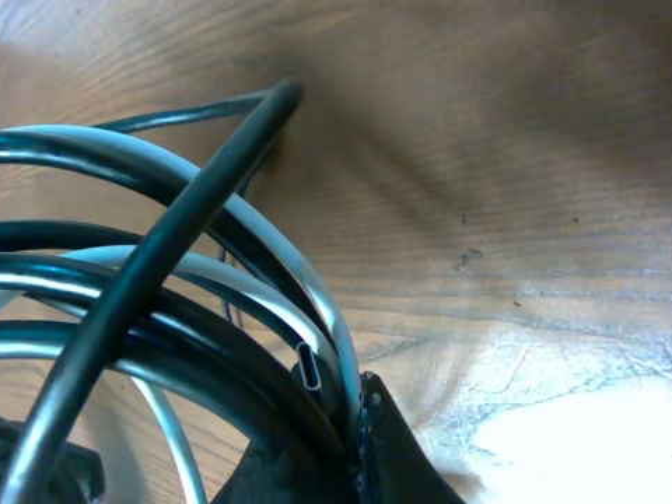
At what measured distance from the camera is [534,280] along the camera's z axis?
19.7cm

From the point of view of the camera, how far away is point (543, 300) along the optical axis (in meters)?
0.195

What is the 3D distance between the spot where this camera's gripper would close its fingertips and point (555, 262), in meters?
0.139

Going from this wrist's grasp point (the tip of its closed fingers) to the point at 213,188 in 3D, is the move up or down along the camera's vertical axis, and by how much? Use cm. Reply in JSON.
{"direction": "up", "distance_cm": 4.6}

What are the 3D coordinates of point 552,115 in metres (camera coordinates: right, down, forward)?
(0.090, -0.057, 0.191)

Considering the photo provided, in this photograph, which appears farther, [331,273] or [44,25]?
[44,25]

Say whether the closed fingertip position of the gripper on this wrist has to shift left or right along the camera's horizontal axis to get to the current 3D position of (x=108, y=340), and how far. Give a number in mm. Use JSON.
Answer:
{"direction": "left", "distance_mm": 32}

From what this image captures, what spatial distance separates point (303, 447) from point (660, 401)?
158mm

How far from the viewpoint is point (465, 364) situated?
21.6 centimetres

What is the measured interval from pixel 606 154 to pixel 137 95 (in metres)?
0.370

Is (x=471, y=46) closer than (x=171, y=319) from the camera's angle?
No

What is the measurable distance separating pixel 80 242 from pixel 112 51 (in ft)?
1.382

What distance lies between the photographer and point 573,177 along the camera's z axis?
0.613 ft

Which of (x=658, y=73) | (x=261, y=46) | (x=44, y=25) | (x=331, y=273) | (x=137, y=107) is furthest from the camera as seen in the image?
(x=44, y=25)

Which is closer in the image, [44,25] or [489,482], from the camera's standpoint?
[489,482]

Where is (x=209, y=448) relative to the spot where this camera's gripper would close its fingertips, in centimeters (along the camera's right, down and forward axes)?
(-9.2, 11.3, 24.3)

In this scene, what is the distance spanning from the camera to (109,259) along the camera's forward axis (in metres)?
0.084

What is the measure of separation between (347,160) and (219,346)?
194 mm

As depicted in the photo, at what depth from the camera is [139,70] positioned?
39.5cm

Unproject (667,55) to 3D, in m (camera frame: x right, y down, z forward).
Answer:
(0.120, -0.072, 0.168)

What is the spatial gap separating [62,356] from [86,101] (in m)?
0.481

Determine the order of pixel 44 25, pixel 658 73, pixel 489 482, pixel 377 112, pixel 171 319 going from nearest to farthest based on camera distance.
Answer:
pixel 171 319 → pixel 658 73 → pixel 489 482 → pixel 377 112 → pixel 44 25

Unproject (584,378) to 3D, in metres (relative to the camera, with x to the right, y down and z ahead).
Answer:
(0.100, 0.051, 0.186)

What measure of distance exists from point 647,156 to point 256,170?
213mm

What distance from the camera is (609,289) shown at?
18.0cm

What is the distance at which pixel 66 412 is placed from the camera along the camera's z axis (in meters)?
0.069

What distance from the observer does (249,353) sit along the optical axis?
0.257 feet
